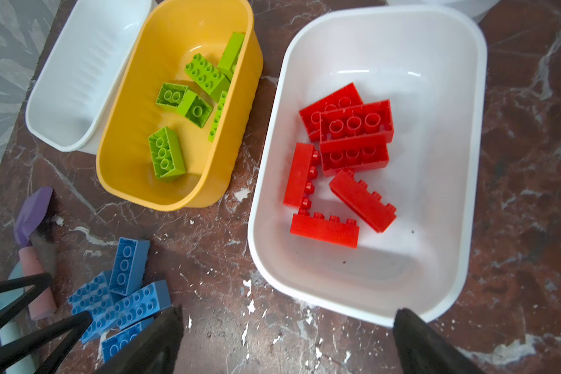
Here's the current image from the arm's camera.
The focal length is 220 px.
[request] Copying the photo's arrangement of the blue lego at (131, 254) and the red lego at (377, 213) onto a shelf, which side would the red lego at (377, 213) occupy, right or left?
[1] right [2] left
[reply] 1
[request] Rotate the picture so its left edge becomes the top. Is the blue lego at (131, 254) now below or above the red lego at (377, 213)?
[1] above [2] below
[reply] 1
